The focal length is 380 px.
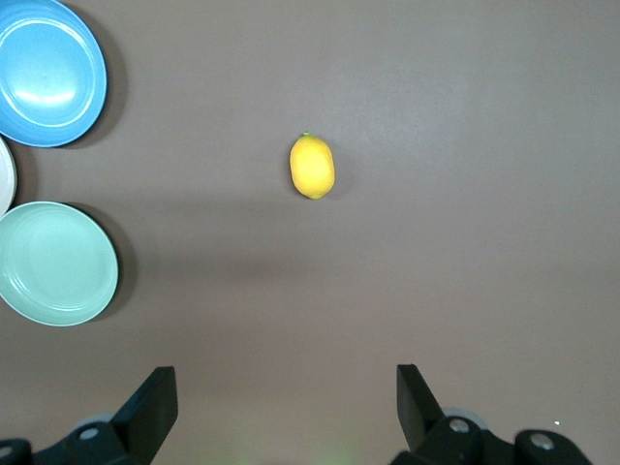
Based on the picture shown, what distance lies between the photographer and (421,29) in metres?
0.513

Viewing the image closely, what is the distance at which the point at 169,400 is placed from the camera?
142 mm

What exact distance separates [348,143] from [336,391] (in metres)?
0.408

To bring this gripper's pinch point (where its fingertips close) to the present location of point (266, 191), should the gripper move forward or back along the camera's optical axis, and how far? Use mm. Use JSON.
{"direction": "forward", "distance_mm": 401}

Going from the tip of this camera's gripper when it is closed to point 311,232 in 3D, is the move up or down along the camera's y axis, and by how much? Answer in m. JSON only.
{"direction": "up", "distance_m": 0.061}

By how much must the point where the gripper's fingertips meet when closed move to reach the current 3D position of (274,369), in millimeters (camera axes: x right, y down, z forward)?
(-52, 167, 462)

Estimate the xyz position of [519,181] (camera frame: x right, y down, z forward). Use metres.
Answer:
(0.309, -0.078, 0.555)

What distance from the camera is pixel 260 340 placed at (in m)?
0.615

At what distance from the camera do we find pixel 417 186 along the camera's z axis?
1.833 ft

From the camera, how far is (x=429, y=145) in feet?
1.792

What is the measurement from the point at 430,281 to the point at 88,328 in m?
0.563

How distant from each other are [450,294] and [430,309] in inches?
1.55

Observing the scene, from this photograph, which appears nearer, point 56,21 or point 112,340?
point 56,21

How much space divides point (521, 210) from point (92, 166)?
0.651 metres

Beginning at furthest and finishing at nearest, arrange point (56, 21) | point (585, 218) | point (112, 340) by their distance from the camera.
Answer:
point (112, 340) > point (585, 218) > point (56, 21)

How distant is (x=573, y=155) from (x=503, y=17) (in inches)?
8.70

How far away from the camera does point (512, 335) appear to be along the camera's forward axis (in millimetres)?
607

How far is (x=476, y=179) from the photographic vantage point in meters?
0.555

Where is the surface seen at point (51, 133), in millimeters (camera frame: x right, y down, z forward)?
(-377, -146, 537)

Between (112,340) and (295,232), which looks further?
(112,340)

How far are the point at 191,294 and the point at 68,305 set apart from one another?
201 millimetres

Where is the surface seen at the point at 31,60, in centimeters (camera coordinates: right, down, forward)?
(-39.4, -24.3, 52.1)

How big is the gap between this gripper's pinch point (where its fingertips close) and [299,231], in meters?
0.417

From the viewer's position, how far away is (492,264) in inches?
22.92

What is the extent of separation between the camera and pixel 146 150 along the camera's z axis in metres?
0.553

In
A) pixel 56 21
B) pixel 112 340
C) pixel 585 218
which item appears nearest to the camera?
pixel 56 21

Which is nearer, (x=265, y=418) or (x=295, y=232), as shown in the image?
(x=295, y=232)
